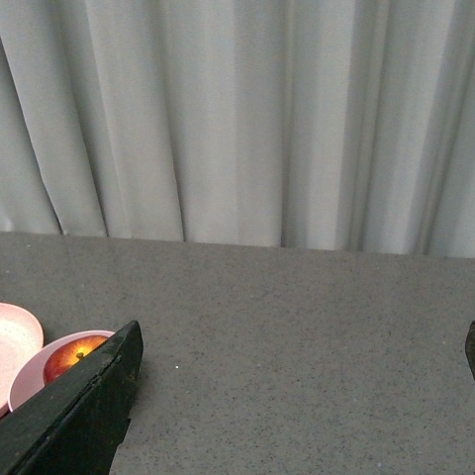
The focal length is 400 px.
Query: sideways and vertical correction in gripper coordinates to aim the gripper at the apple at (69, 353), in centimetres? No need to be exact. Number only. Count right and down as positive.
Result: [-21, 23]
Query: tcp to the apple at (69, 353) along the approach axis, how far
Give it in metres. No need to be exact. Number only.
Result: 0.22
